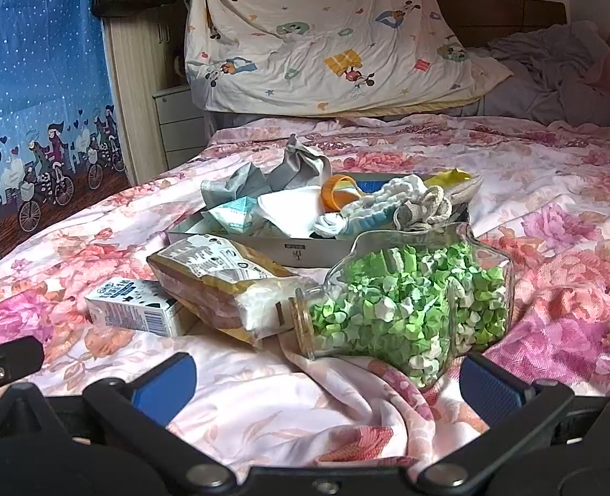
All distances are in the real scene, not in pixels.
> dist the spot at <561, 99> to the spot at <305, 19>?
Somewhere around 0.94m.
> Of the two, the spot at <520, 46> and the spot at <561, 99>, which one is farther back?
My answer is the spot at <520, 46>.
> How far from the camera would you say the spot at <439, 238> is?
Estimated at 0.26m.
